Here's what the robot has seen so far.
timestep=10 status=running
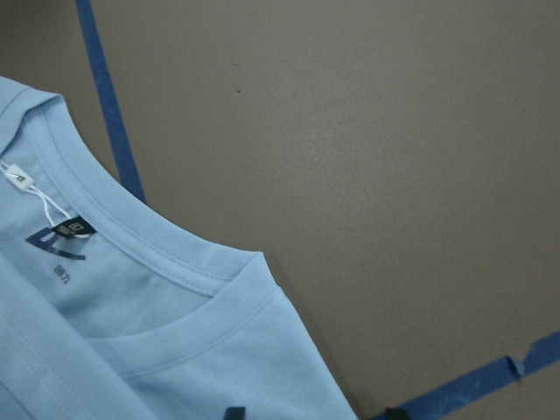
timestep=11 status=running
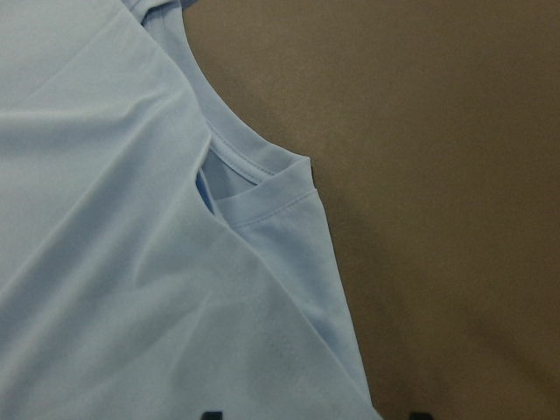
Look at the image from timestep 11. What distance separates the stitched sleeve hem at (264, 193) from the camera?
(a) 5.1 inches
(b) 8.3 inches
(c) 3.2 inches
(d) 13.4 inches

(b)

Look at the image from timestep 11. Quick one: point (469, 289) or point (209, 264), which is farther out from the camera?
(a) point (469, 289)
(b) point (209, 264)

(b)

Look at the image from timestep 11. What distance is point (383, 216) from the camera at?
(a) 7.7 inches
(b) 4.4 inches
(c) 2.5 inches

(a)

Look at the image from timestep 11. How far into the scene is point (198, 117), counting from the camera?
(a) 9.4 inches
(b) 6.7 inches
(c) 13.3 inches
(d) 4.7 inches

(a)

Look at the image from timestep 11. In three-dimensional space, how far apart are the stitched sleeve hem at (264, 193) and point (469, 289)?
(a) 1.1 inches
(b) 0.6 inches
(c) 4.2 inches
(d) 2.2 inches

(c)

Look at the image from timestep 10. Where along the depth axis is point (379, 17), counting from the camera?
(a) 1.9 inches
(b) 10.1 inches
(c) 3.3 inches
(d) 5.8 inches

(b)

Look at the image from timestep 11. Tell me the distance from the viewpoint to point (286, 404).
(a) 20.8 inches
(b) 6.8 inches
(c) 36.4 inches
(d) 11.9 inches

(b)

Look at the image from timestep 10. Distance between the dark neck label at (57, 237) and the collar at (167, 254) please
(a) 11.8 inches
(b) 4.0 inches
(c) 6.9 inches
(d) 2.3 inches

(d)

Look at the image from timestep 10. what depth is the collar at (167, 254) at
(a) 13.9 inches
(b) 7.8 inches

(b)

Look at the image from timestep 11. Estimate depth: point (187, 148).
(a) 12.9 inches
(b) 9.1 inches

(b)

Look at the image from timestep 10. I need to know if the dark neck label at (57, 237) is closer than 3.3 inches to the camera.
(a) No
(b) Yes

(a)

